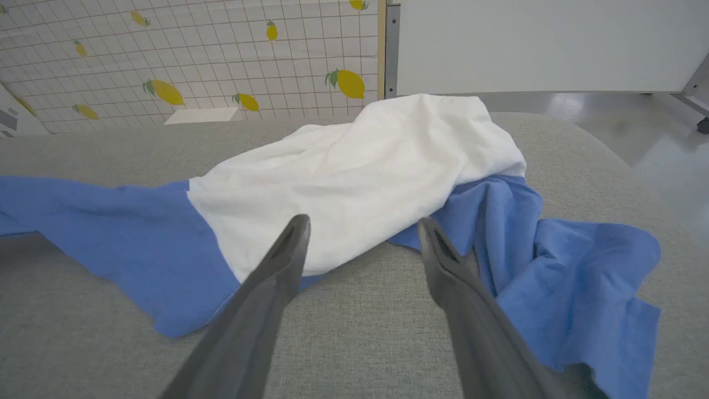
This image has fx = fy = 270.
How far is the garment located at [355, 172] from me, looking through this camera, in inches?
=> I'd estimate 9.0 in.
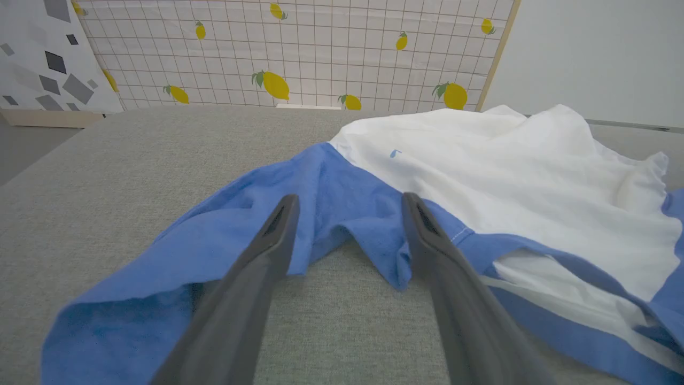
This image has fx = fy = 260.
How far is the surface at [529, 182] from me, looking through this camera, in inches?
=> I'd estimate 9.3 in.
